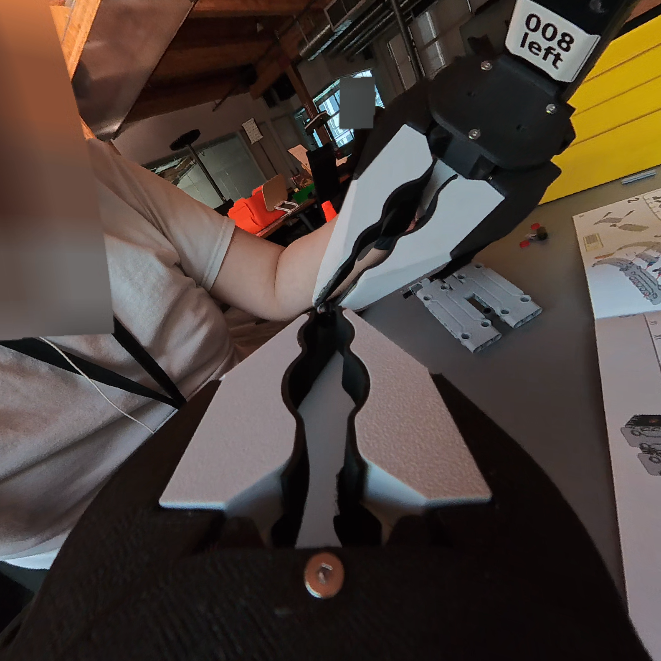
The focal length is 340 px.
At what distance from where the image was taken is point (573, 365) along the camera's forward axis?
0.184 meters

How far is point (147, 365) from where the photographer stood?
0.338 metres

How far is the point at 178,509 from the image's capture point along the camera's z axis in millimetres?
62

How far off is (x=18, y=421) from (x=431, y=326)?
0.352 m

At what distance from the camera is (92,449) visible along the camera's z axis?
0.312 meters

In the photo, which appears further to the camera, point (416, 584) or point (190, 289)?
point (190, 289)

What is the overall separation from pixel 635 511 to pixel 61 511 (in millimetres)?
412

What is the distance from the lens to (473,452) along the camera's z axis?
7.3 cm

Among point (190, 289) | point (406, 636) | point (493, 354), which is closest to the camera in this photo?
point (406, 636)

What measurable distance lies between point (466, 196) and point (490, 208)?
13mm

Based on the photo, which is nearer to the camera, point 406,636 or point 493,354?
point 406,636

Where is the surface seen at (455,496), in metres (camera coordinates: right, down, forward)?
(0.024, 0.032, 0.064)

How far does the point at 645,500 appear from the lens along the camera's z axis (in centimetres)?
11.9

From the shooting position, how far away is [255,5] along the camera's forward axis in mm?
4941

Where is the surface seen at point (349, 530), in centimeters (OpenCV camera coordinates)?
(1.0, 10.3, 16.9)

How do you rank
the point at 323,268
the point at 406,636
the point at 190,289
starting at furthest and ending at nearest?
1. the point at 190,289
2. the point at 323,268
3. the point at 406,636

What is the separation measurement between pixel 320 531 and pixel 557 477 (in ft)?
0.386

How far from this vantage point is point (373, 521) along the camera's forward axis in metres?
0.167

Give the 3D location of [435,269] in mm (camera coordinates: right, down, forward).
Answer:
(51, -29, 163)

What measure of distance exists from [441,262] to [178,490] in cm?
14.2

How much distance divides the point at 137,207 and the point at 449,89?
1.130 feet

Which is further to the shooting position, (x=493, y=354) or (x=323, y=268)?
(x=493, y=354)

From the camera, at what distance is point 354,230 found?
162 mm
